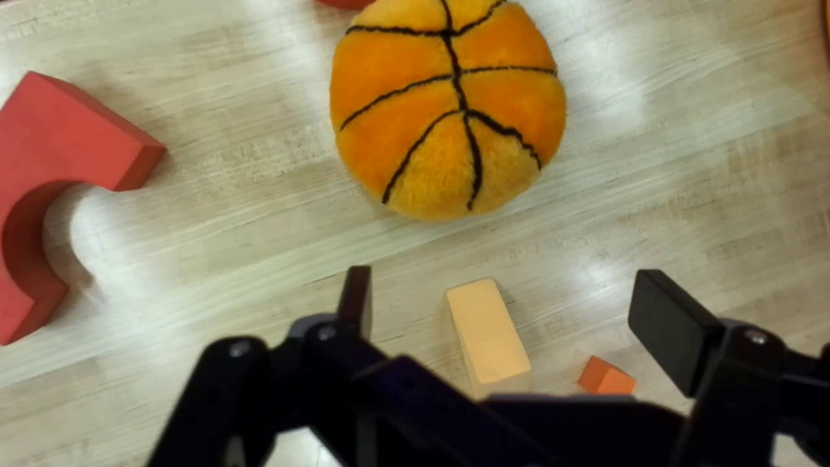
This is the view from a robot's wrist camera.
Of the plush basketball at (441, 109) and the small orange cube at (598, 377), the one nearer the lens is the plush basketball.
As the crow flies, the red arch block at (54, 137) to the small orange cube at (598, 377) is 0.385 m.
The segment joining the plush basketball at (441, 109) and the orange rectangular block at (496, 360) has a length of 0.168 m.
